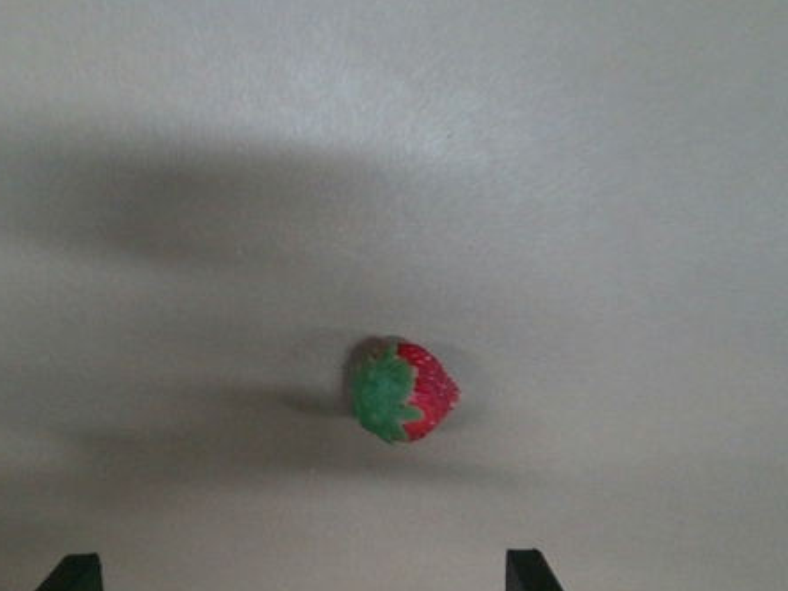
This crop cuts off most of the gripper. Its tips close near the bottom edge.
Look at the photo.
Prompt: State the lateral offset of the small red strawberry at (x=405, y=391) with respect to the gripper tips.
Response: right 29 mm

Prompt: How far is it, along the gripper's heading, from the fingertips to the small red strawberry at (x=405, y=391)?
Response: 64 mm

